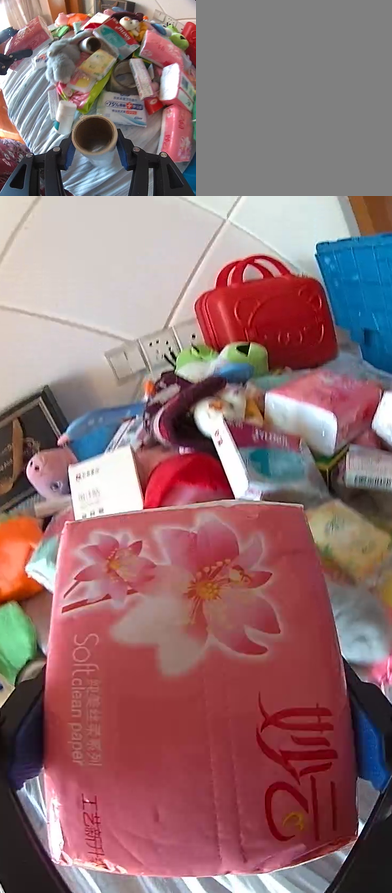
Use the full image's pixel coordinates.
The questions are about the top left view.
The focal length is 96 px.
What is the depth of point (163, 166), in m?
0.048
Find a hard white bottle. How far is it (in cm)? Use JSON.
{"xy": [64, 119], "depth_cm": 15.9}
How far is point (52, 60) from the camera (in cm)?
18.6
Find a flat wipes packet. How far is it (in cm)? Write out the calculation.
Pixel: (122, 106)
Opposite edges: (120, 124), (124, 95)
Apparent size = sqrt((124 - 120)**2 + (124 - 95)**2) = 29 px
True size ~ 6.0 cm
Depth = focal length * true size / apparent size = 96 * 6.0 / 29 = 19.9 cm
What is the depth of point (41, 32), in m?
0.120
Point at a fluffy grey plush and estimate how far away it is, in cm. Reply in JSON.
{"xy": [61, 62], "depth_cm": 17.7}
